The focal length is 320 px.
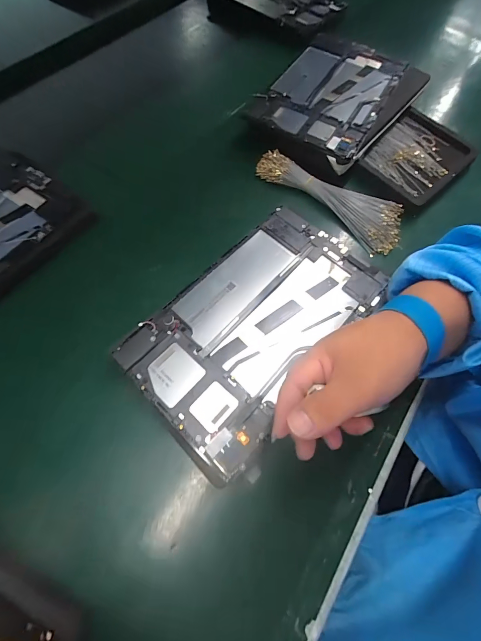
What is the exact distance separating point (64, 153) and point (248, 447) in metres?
0.41

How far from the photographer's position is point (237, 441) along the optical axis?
0.27m

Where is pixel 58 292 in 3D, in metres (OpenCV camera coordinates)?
(-0.198, -0.034, 0.363)

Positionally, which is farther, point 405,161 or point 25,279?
point 405,161

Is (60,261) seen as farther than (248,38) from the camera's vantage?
No

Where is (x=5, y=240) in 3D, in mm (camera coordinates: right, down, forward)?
(-249, -88, 350)

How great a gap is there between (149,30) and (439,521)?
836 mm

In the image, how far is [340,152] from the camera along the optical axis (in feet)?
1.18

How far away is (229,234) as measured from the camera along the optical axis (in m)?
0.37

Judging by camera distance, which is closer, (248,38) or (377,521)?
(377,521)

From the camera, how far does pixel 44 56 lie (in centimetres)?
51.8

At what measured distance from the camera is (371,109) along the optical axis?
1.273 feet

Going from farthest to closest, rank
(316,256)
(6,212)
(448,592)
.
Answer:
(6,212)
(316,256)
(448,592)

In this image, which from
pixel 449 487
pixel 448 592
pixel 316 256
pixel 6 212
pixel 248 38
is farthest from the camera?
pixel 248 38

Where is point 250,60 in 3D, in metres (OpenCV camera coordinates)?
(0.021, -0.509, 0.581)

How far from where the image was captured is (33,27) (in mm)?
732

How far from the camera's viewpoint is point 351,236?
0.37 meters

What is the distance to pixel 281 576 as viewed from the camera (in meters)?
0.26

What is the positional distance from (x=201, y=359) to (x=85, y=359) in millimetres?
142

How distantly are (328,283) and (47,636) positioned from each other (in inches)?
13.17

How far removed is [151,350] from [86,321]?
121 millimetres

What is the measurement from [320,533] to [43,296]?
1.136ft

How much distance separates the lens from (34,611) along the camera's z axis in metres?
0.25
